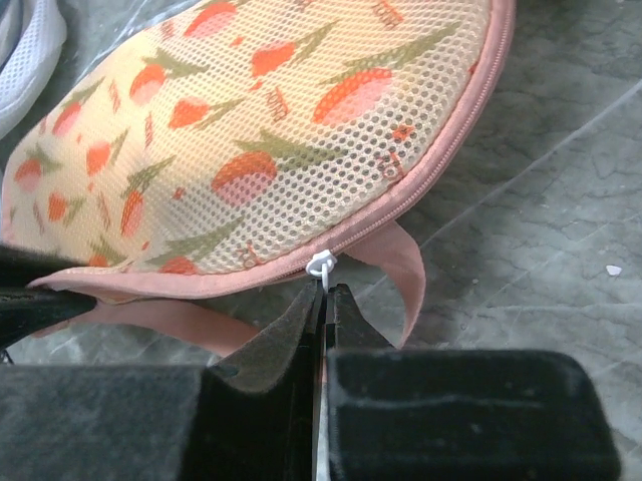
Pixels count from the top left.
**what is distance of the spot at pixel <163, 62> to the camera
[mm]**
231

**Estimate the distance between the camera and the spot at pixel <26, 180>. [mm]**
284

**If I'm looking through this camera, how far away is the spot at pixel <601, 279> (mm)?**
148

**How far is the spot at pixel <8, 113> from me, looking through this camera (mm)?**
333

**How much farther from the camera is the spot at pixel <9, 97> than the spot at pixel <99, 273> (mm)?**
138

**Please verify whether the lens is less than 420 mm from the spot at pixel <391, 235>. Write 1 for yes and 0 for no.**
1

**Please give distance of the spot at pixel <9, 97> from the spot at pixel <391, 235>. [mm]**
317

